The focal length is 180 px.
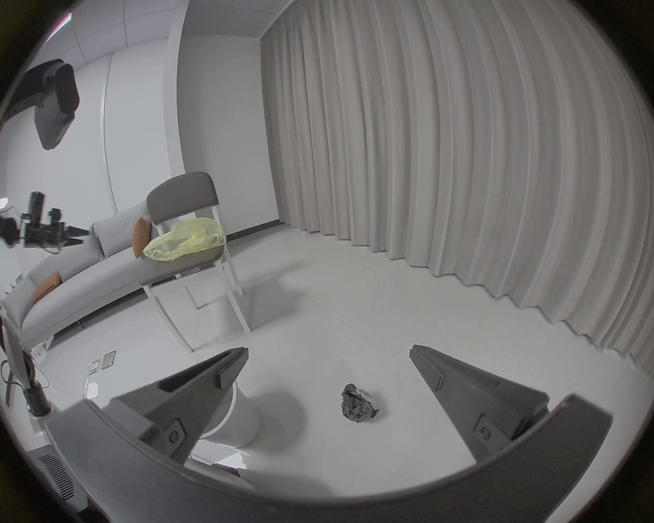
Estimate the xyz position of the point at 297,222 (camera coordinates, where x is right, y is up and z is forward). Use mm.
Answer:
(-370, 493, 2177)

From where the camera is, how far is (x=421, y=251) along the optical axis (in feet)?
3.676

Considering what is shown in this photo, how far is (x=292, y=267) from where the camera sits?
1392 mm

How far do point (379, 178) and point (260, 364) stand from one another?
4.411 feet

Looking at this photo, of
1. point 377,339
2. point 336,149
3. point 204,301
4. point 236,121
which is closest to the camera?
point 377,339

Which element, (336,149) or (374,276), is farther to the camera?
(336,149)

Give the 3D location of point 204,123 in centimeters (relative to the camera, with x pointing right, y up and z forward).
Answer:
(-143.8, 162.8, 147.4)

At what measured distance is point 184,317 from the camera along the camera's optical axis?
0.924 metres

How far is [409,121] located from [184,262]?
56.23 inches

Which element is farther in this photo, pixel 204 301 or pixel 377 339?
pixel 204 301

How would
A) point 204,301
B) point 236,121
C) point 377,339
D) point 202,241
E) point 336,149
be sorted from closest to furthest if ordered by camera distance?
point 202,241
point 377,339
point 204,301
point 336,149
point 236,121

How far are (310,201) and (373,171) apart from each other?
34.38 inches

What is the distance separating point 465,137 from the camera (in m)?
0.633

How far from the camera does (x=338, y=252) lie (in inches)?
61.06

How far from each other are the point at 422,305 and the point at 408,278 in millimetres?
274

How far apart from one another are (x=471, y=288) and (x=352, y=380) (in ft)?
3.028

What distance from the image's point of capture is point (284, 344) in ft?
2.455

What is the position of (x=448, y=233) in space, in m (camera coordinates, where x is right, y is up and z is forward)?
(0.723, 0.167, 0.909)

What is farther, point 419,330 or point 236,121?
point 236,121

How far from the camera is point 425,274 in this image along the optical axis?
3.663 feet

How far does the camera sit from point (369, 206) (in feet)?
4.302

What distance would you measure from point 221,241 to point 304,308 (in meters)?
0.547

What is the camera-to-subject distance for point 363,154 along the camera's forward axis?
1.225 m
